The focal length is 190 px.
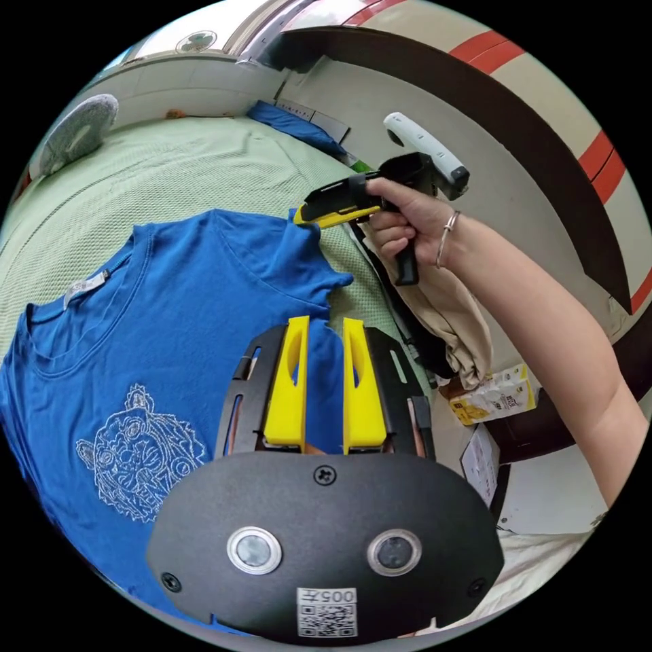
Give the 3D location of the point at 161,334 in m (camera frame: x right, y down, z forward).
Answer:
(-0.164, 0.003, 0.146)

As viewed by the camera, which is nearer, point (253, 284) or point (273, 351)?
point (273, 351)

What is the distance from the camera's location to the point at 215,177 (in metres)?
0.278

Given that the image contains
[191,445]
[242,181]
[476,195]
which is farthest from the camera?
[476,195]

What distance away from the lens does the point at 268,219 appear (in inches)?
10.54

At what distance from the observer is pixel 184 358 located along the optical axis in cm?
15.0

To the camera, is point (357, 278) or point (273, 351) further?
point (357, 278)

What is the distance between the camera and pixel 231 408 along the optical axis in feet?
0.228

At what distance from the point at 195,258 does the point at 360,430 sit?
0.251 metres

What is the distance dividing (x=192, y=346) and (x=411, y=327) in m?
0.309

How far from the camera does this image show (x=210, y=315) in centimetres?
17.9

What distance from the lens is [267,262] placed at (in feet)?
0.778

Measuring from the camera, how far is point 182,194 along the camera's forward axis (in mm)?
223

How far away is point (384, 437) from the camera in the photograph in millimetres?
64

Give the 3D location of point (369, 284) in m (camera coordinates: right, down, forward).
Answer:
(0.074, -0.085, 0.336)

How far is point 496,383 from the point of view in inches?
36.68

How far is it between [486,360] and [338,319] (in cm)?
22.1

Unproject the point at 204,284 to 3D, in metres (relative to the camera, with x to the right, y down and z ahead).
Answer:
(-0.141, -0.054, 0.188)

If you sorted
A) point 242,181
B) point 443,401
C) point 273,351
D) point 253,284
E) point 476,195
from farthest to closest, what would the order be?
point 443,401 > point 476,195 > point 242,181 > point 253,284 > point 273,351

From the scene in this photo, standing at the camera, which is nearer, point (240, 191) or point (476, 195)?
point (240, 191)

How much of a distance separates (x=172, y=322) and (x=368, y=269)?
0.327 meters

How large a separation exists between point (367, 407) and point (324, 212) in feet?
0.753

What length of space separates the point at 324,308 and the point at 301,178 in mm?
421
